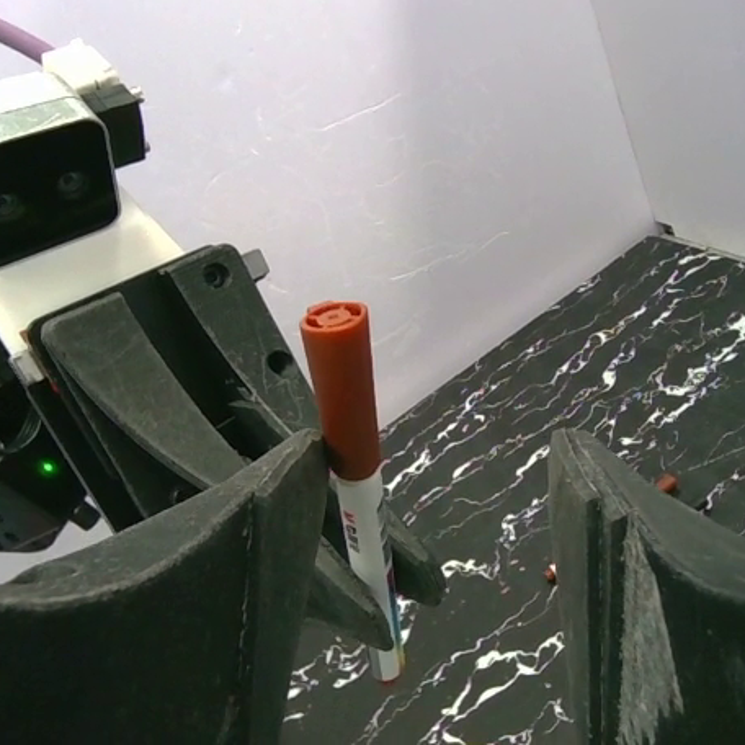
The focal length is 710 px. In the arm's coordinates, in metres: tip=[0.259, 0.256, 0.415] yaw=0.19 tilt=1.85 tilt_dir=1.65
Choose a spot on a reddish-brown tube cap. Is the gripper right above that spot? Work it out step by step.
Reddish-brown tube cap: pixel (339, 319)
Spot straight below the gripper: (437, 441)
Error right in the picture: about -0.002 m
Error up in the picture: about -0.006 m, ignoring height (the point only appears above the landing spot because of the viewpoint)
Picture right, in the arm's axes = (cos(yaw), sin(yaw)) = (cos(0.19), sin(0.19)) = (0.982, 0.189)
Picture up, in the arm's axes = (-sin(yaw), cos(yaw)) = (-0.189, 0.982)
Move = error right * picture right + error up * picture up = -0.002 * (0.982, 0.189) + (-0.006) * (-0.189, 0.982) = (-0.001, -0.006) m
New position = tip + move = (0.259, 0.256) + (-0.001, -0.006) = (0.258, 0.250) m
Length of the move = sqrt((-0.001)^2 + (-0.006)^2) = 0.006 m
Lined up (within 0.02 m)? 0.006 < 0.02, so yes
